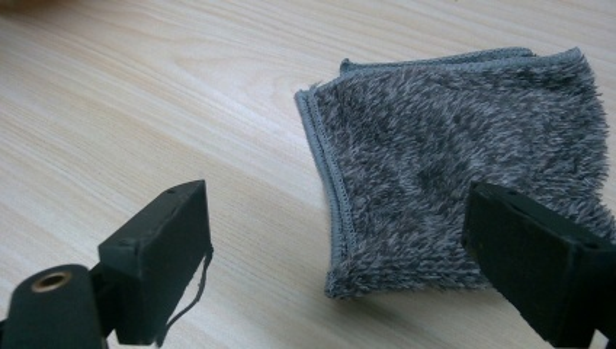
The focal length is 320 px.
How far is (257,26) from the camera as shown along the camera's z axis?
23.4 cm

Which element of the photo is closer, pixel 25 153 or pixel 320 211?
pixel 320 211

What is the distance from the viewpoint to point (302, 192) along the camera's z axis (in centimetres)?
17.9

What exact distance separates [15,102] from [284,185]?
0.195m

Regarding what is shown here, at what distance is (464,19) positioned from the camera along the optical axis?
0.230m

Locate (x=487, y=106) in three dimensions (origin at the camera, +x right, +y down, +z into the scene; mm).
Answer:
(88, -33, 153)

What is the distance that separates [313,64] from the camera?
0.218m

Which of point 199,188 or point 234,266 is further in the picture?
point 234,266

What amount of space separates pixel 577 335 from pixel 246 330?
12.9cm

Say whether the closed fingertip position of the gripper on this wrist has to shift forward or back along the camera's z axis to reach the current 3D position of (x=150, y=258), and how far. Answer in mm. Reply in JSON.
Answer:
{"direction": "back", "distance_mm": 48}

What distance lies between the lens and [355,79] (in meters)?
0.179

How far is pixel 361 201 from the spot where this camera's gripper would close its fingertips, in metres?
0.055

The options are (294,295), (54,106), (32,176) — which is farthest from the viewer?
(54,106)

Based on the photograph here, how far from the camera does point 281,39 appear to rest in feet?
0.748

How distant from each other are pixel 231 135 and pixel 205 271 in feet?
0.266

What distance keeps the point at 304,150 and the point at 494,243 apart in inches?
4.95

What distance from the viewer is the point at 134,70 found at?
0.725 feet

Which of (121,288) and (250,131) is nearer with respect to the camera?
(121,288)

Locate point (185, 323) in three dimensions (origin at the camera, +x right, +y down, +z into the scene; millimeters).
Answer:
(-59, 72, 153)

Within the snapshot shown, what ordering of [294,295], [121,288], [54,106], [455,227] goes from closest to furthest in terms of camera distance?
1. [121,288]
2. [455,227]
3. [294,295]
4. [54,106]

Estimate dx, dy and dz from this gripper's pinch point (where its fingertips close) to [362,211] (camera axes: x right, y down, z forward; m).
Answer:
(0.019, 0.012, 0.049)

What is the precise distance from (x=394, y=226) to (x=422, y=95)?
0.070 meters

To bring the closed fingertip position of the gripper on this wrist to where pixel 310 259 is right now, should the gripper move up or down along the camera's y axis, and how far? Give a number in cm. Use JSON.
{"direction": "down", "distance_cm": 3.7}

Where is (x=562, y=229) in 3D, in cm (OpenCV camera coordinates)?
(5.2, 1.1, 6.4)

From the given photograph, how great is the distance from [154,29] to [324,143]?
0.164 meters

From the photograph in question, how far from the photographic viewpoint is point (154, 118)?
20.3 centimetres

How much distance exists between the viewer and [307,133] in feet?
0.635
